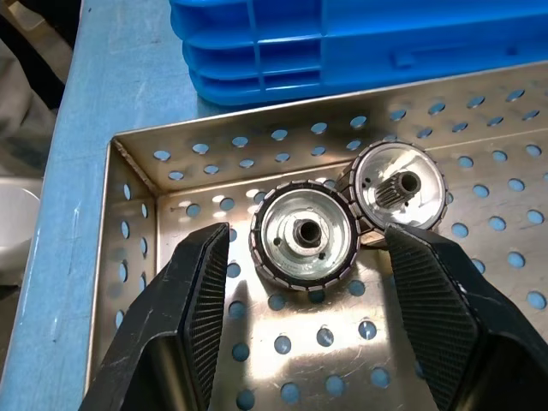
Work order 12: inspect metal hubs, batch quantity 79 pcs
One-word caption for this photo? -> Gripper
Check: the spot at pixel (270, 96) nearer than 7 cm to camera? Reply YES or NO. -> NO
depth from camera for the spot at pixel (434, 102)
In cm, please. -> About 12.1 cm
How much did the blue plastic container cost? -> Can't tell from the photo.
Camera distance of the spot at pixel (389, 396), in cm? -> About 10.6 cm
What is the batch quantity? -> The batch quantity is 79 pcs.
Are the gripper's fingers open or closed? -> Open, apart from each other.
camera to the steel tray seen at (137, 175) longer than camera to the spot at pixel (213, 247)? Reply YES or NO. -> YES
